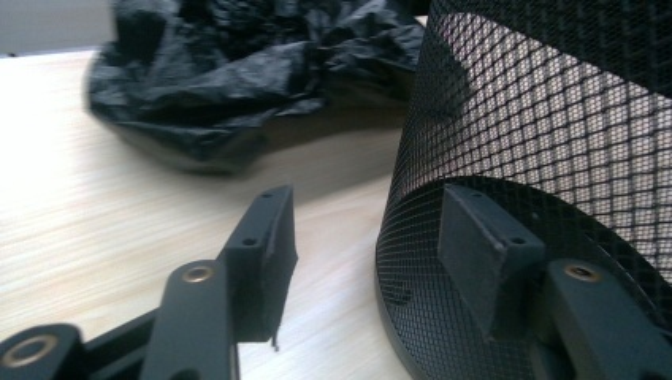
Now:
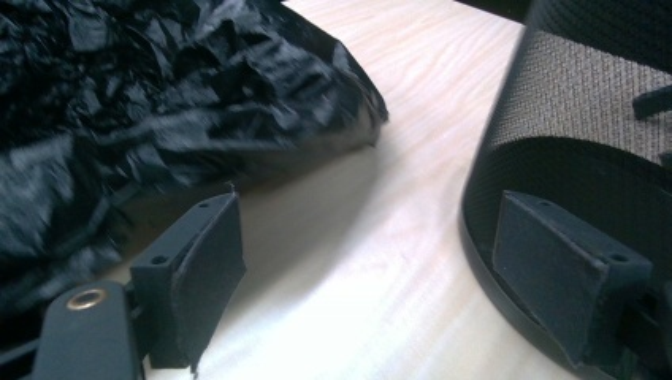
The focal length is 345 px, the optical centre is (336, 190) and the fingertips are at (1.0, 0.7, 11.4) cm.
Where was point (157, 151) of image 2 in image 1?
[352, 57]
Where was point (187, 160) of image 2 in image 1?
[368, 67]
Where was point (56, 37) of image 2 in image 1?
[266, 5]
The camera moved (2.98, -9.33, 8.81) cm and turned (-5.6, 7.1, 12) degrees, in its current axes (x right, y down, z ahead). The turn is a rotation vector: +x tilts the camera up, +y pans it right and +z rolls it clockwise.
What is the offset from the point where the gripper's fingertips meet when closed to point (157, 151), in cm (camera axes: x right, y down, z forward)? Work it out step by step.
Same point in image 1: (352, 57)
Lens distortion: small
With the camera's turn undone = (352, 57) rotated by (5.6, -7.1, -12) degrees = (276, 20)
Parallax in y = 20 − 151 = -131 px
Pixels from centre = 20 − 190 = -170 px
Depth = (focal length × move down − pixels from centre × move ahead) ÷ parallax = (345 × (-9.33) − (-170) × 8.81) ÷ (-131) = (-3218.85 − (-1497.7)) ÷ (-131) = -1721.15 ÷ (-131) = 13.1 cm
Right of the camera = (x − centre x) × depth ÷ focal length = (157 − 336) × 13.1 ÷ 345 = -6.8 cm
Down from the camera = (y − centre y) × depth ÷ focal length = (151 − 190) × 13.1 ÷ 345 = -1.5 cm
From the fingertips = (right, down, depth) − fingertips = (-6.8, -1.5, 13.1) − (1.0, 0.7, 11.4) = (-7.8, -2.2, 1.7) cm
Between the fingers? no
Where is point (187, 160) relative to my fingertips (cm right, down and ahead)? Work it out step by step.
Same point in image 1: (368, 67)
Lens distortion: small
With the camera's turn undone = (368, 67) rotated by (5.6, -7.1, -12) degrees = (295, 28)
Parallax in y = 28 − 160 = -132 px
Pixels from centre = 28 − 190 = -162 px
Depth = (focal length × move down − pixels from centre × move ahead) ÷ parallax = (345 × (-9.33) − (-162) × 8.81) ÷ (-132) = (-3218.85 − (-1427.22)) ÷ (-132) = -1791.63 ÷ (-132) = 13.6 cm
Right of the camera = (x − centre x) × depth ÷ focal length = (187 − 336) × 13.6 ÷ 345 = -5.9 cm
Down from the camera = (y − centre y) × depth ÷ focal length = (160 − 190) × 13.6 ÷ 345 = -1.2 cm
From the fingertips = (right, down, depth) − fingertips = (-5.9, -1.2, 13.6) − (1.0, 0.7, 11.4) = (-6.9, -1.9, 2.2) cm
Between the fingers? no
